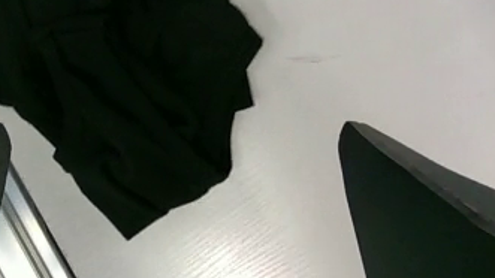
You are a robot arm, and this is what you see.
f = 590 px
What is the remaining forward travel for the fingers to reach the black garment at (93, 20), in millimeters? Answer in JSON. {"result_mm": 192}
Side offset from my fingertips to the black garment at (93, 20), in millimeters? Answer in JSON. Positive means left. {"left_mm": 54}
